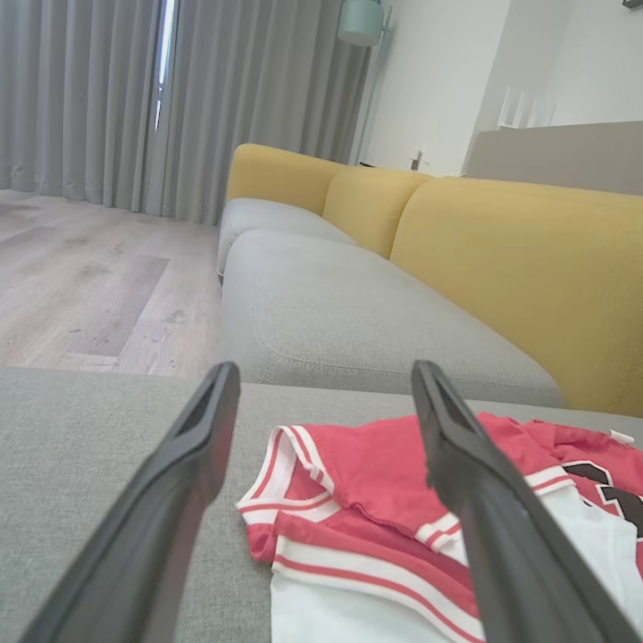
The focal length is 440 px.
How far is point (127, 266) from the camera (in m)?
1.961
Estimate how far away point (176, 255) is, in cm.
230.1
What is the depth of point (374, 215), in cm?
184.4
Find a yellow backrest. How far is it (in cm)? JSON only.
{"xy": [633, 287], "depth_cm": 71.4}
